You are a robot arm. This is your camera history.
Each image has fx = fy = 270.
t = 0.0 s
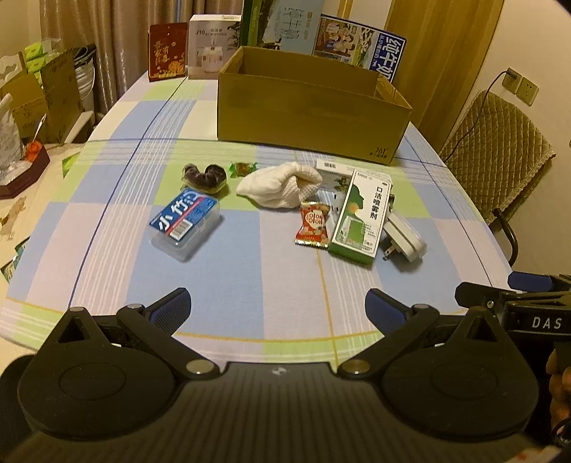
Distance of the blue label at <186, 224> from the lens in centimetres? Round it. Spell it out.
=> Twenty-eight centimetres.
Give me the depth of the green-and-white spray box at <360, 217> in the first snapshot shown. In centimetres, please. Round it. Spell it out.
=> Thirty-one centimetres.
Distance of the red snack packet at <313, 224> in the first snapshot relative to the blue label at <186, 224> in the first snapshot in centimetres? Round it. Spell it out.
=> Fifteen centimetres.
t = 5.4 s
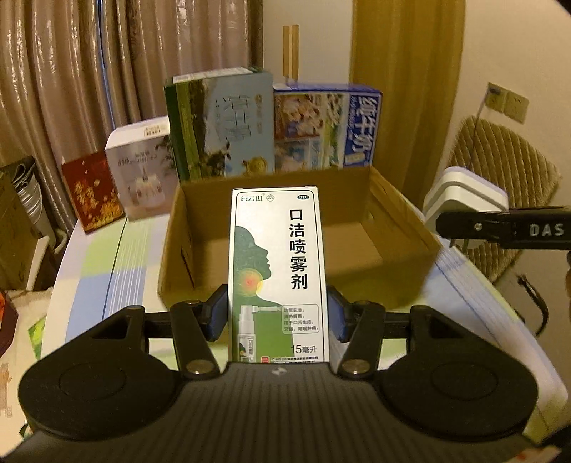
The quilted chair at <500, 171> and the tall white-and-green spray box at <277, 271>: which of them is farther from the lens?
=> The quilted chair.
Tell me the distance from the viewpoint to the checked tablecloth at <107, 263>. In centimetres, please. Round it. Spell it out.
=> Forty-three centimetres.
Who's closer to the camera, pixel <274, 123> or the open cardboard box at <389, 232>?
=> The open cardboard box at <389, 232>.
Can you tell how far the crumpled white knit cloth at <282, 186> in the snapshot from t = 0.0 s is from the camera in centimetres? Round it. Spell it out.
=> Thirty-four centimetres.
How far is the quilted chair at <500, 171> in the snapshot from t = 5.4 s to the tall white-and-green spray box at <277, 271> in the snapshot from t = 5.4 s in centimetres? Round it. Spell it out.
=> Eighty-nine centimetres.
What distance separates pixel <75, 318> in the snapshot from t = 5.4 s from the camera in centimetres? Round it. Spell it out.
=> Thirty-three centimetres.
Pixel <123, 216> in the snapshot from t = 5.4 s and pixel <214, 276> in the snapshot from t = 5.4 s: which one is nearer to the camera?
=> Pixel <214, 276> in the snapshot from t = 5.4 s.
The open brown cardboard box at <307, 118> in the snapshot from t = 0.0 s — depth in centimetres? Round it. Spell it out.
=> Forty-two centimetres.
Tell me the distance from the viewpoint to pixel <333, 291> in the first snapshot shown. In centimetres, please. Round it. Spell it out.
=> Twenty-nine centimetres.
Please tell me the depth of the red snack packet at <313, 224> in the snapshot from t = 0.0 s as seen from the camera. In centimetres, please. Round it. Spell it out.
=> Thirty-three centimetres.
